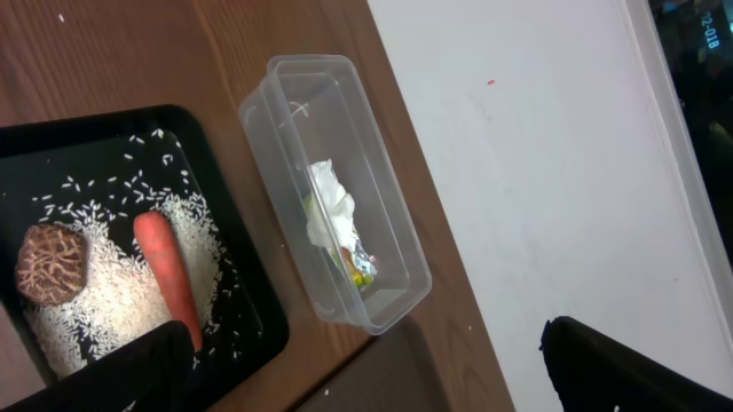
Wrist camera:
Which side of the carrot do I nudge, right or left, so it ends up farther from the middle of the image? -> right
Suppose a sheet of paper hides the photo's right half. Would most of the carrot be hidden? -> no
